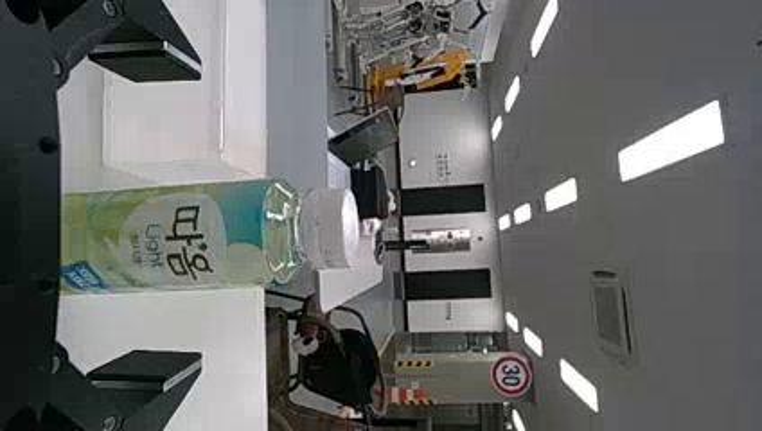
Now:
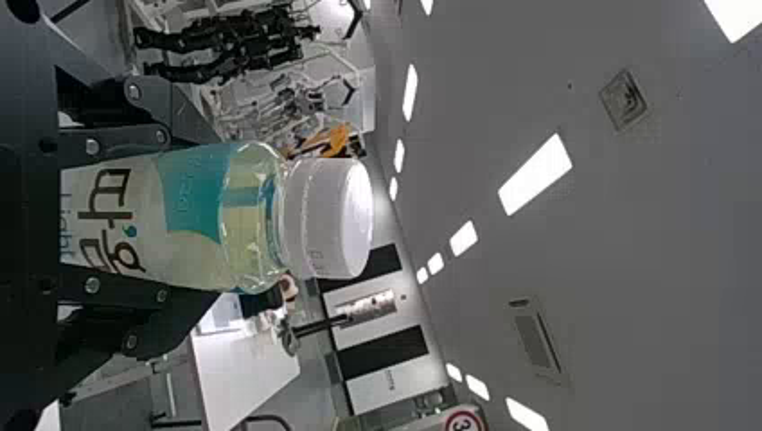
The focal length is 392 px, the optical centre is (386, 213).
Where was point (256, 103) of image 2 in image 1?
[381, 14]
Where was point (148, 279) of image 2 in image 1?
moved
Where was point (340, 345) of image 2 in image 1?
[409, 268]
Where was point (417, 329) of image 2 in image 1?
[485, 272]
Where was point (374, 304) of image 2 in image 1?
[450, 238]
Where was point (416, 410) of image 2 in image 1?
[465, 344]
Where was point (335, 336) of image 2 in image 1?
[406, 258]
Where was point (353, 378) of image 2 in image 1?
[414, 299]
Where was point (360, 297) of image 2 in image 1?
[437, 228]
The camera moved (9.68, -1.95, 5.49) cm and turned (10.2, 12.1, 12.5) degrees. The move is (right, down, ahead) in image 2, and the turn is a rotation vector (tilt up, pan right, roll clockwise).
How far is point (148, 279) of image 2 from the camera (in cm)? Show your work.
Same point in image 1: it moved, so can't triangulate
Depth ≈ 12.3 cm
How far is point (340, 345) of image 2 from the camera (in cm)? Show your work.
Same point in image 1: (409, 268)
Lens distortion: small
With the camera's turn undone = (409, 268) rotated by (-10.2, -12.1, -12.5) degrees = (345, 345)
Parallax in x = 345 − 340 = 5 px, too small to triangulate
Depth ≈ 695.7 cm
